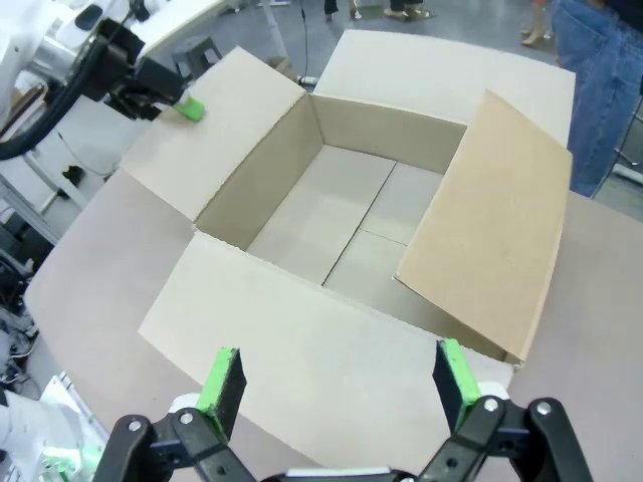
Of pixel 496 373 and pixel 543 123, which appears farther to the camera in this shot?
pixel 543 123

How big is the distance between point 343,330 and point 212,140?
29.1 centimetres

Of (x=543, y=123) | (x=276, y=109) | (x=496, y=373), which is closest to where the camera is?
(x=496, y=373)

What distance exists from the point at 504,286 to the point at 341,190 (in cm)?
30.7

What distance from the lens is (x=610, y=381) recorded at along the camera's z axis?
0.834 feet

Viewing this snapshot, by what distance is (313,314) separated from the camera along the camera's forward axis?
0.310m

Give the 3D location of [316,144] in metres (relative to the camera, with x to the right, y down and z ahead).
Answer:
(0.002, -0.168, 0.552)

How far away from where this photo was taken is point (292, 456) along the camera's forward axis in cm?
33.5

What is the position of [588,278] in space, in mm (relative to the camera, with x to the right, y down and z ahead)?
(292, 28, 317)

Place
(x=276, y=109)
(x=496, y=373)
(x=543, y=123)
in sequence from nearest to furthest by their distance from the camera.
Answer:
(x=496, y=373)
(x=543, y=123)
(x=276, y=109)

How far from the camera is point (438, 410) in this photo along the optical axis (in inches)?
8.94

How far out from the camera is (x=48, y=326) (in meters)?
0.559

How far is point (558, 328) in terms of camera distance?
30.7 centimetres

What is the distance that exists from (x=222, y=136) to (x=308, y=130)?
141mm

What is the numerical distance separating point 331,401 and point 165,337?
0.184 m

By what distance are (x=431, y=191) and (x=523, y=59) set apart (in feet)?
0.692

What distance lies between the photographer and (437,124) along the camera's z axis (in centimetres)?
39.5

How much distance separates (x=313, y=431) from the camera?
0.256m

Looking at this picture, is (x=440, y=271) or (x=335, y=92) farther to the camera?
(x=335, y=92)

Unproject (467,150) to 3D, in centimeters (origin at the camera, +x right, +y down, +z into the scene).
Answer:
(13.4, -9.1, 29.8)

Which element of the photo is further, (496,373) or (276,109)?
(276,109)

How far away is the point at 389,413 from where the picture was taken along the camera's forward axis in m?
0.242

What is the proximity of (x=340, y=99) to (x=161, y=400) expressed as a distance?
0.456 m
